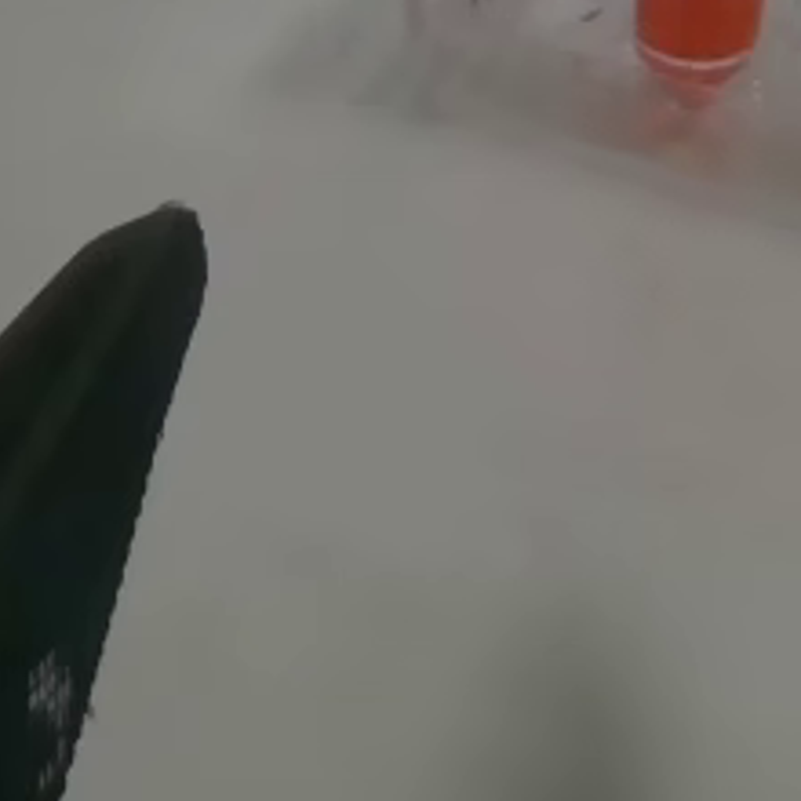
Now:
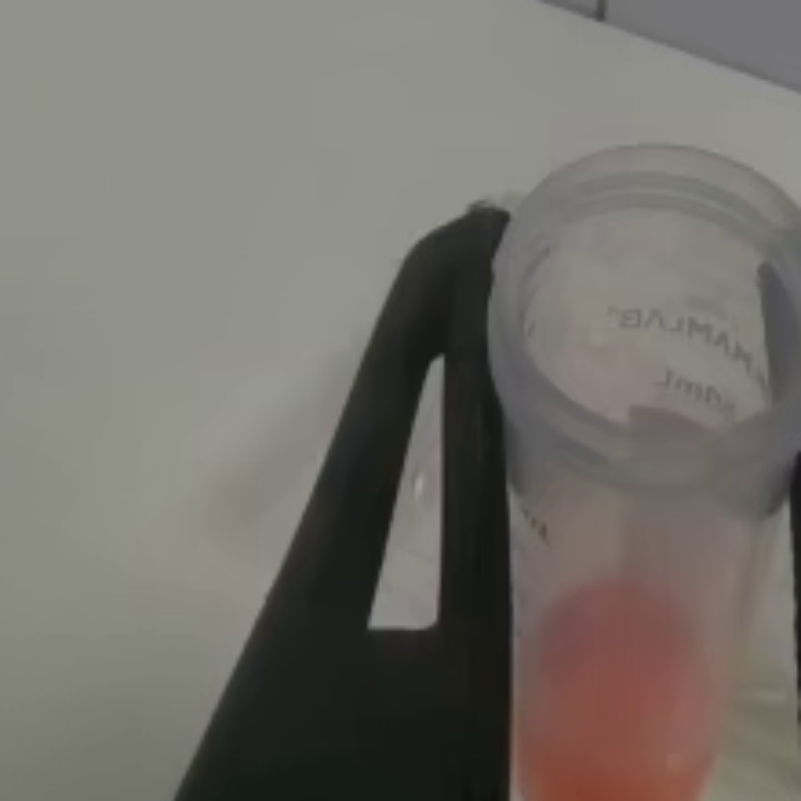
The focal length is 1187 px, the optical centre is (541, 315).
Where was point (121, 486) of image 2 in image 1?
[152, 90]
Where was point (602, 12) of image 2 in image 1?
out of view
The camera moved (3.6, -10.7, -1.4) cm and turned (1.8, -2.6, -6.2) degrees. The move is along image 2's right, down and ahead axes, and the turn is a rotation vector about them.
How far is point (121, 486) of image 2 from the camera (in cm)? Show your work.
Same point in image 1: (152, 90)
Lens distortion: small
Corrected for the turn = (152, 90) rotated by (-1.8, 2.6, 6.2) degrees = (237, 94)
Shift in y = 94 - 486 = -392 px
Pixels from centre = 94 - 315 = -221 px
Depth = (focal length * move down - pixels from centre * move ahead) / shift = (1187 * (-10.7) - (-221) * (-1.4)) / (-392) = (-12700.9 - 309.4) / (-392) = -13010.3 / (-392) = 33.2 cm
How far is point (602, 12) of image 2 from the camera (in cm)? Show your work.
Same point in image 1: out of view, so can't triangulate
Depth by eye ≈ 48.1 cm
